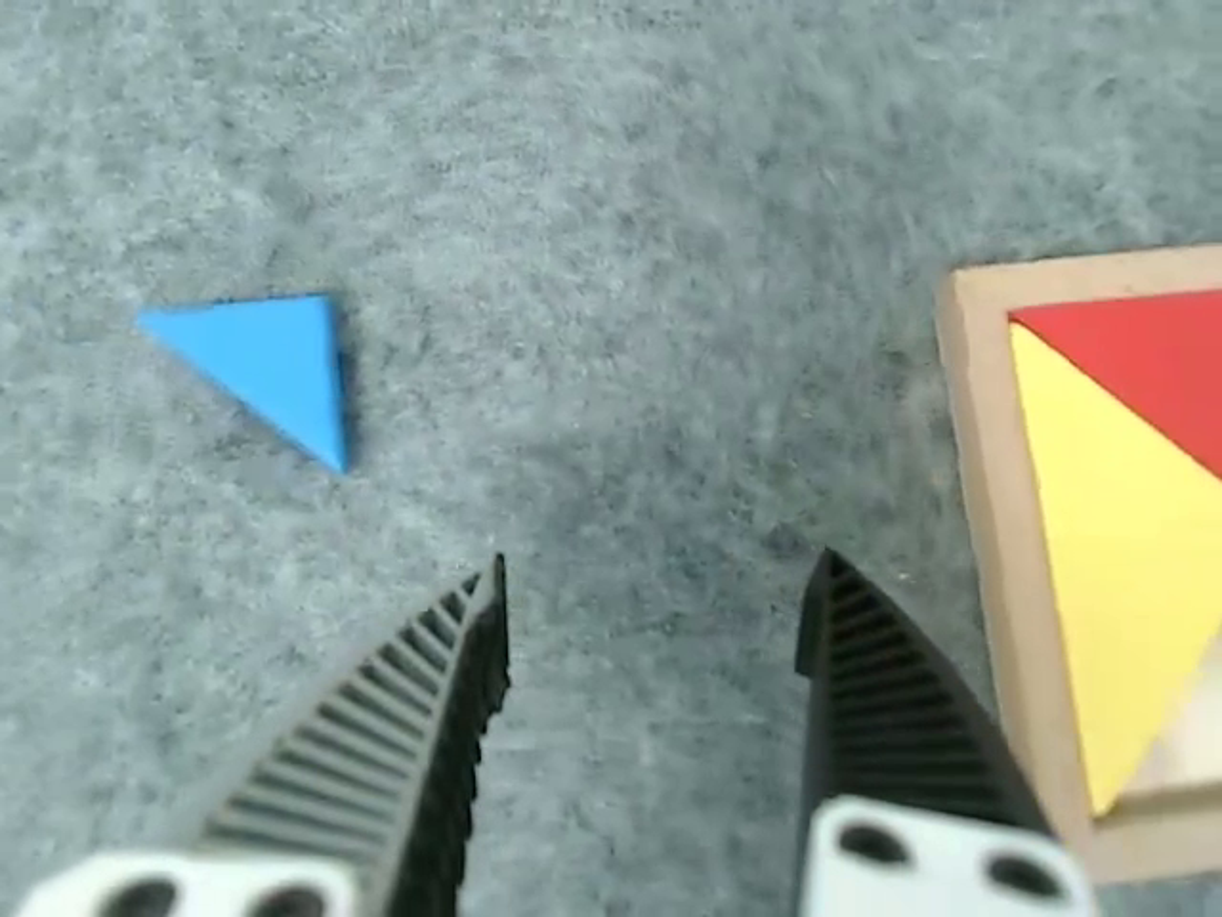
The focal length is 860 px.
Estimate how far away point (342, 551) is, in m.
0.155
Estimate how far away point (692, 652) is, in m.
0.156
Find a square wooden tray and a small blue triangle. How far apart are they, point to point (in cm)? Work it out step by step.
Square wooden tray: pixel (974, 480), depth ≈ 15.9 cm
Small blue triangle: pixel (270, 365), depth ≈ 15.3 cm
Difference in the image plane ≈ 12.9 cm
Depth difference = 15.9 − 15.3 = 0.6 cm
Distance = √(difference in the image plane² + depth difference²) = √(12.9² + 0.6²) = 12.9 cm
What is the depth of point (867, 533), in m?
0.160
